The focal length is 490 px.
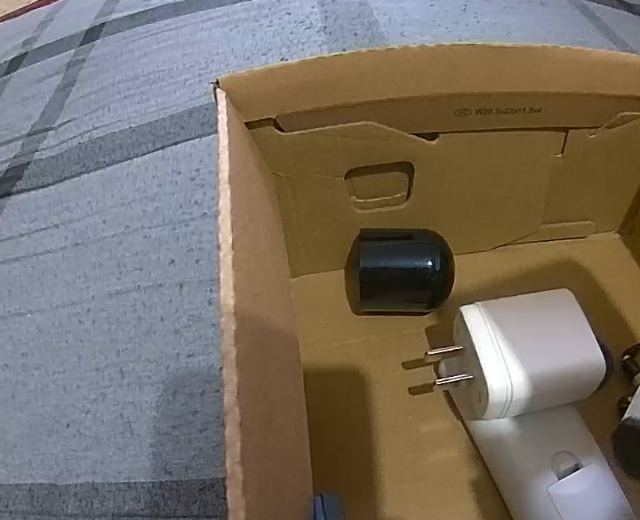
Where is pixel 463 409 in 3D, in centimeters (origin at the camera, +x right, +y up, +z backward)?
(5.8, -5.8, -18.4)

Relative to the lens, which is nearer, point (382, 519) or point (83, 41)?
point (382, 519)

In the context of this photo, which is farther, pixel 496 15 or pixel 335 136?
pixel 496 15

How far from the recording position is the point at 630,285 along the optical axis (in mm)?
228

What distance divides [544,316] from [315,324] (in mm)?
104

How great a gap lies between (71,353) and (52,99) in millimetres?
341

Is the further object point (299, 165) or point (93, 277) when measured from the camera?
point (93, 277)

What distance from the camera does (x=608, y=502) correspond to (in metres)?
0.140

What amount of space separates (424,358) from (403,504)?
0.065 m

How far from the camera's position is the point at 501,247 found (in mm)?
249

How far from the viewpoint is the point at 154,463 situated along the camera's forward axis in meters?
0.187

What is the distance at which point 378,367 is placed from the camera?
0.209 metres

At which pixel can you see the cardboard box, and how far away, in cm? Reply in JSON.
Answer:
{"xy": [236, 342], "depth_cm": 9.8}

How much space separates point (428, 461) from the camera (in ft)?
0.589

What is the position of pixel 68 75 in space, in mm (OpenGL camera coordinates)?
(-268, 223, -472)

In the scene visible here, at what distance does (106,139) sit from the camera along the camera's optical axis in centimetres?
36.9

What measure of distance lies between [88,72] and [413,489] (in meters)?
0.507

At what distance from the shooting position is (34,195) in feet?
1.099
